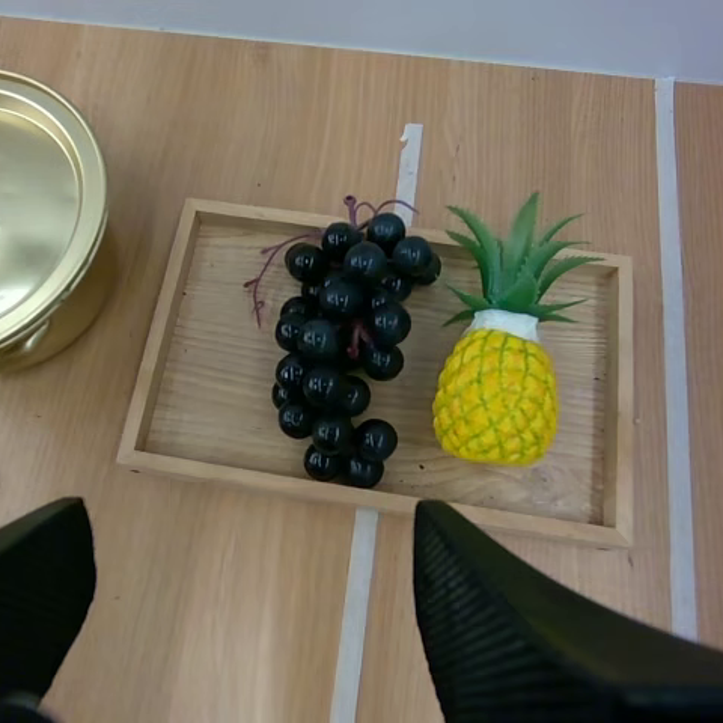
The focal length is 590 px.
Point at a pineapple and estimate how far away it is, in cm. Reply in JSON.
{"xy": [497, 398], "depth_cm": 26.5}
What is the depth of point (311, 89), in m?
0.400
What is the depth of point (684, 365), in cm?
33.3
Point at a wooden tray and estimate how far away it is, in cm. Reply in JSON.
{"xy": [202, 422], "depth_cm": 32.5}
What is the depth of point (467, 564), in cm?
8.6
